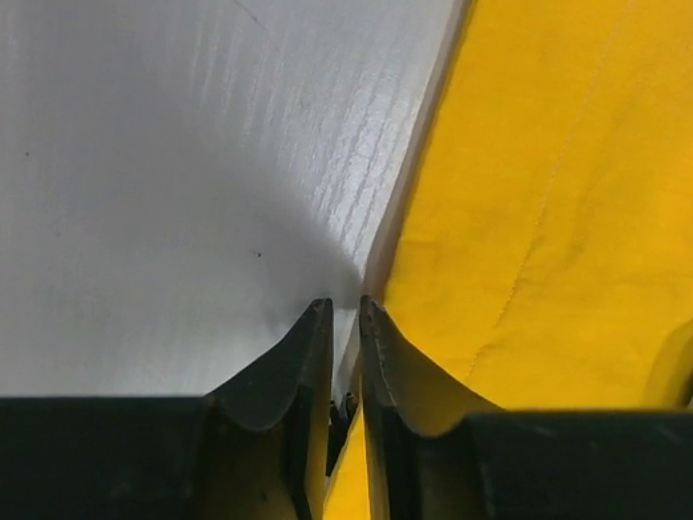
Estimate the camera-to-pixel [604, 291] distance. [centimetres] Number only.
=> 17.7
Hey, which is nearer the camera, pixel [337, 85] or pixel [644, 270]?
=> pixel [337, 85]
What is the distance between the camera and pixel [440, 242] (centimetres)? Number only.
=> 14.7
